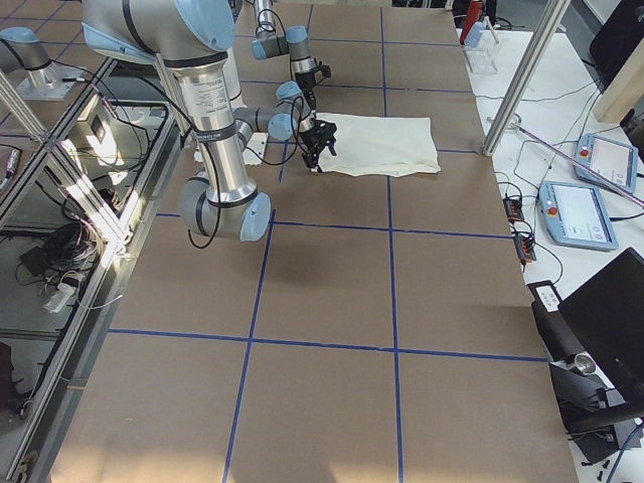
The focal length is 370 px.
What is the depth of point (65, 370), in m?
1.766
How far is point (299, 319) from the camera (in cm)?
105.6
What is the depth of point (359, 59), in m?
1.840
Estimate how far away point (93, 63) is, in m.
1.836
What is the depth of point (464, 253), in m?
1.185
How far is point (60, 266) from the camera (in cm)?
195.0
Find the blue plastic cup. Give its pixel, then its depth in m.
(473, 34), 1.947 m
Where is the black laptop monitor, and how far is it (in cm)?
(605, 315), 86.6 cm
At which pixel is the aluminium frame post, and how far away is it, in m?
(549, 19), 1.021 m
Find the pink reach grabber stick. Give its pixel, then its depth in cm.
(516, 125), 168.5 cm
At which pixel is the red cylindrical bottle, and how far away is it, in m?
(473, 15), 1.981 m
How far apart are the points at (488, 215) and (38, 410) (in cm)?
197.7
